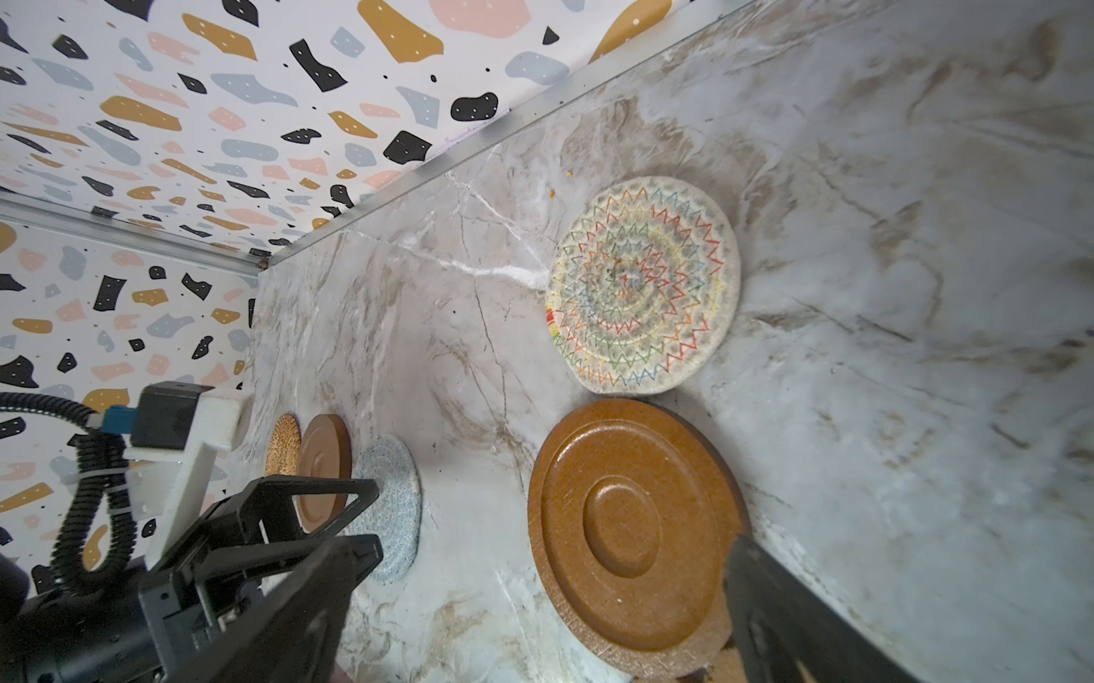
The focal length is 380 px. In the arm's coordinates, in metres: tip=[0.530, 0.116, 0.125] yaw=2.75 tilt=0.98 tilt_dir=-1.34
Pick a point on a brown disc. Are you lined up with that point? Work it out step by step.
Brown disc: at (633, 533)
Where the gripper would land, going straight down: (679, 512)
Offset right in the picture ≈ -0.025 m
Offset up in the picture ≈ -0.011 m
Picture right, in the arm's axes = (cos(yaw), sin(yaw)) = (cos(2.75), sin(2.75)) = (-0.924, 0.382)
Picture up, in the arm's axes = (-sin(yaw), cos(yaw)) = (-0.382, -0.924)
Move = offset right · picture right + offset up · picture up = -0.025 · (-0.924, 0.382) + (-0.011) · (-0.382, -0.924) = (0.027, 0.001) m
Target = tip + move = (0.530, 0.116) + (0.027, 0.001) = (0.557, 0.117) m
Length of the move = √(0.027² + 0.001²) = 0.027 m
Lined up (within 0.02 m)? 0.027 ≥ 0.02, so no
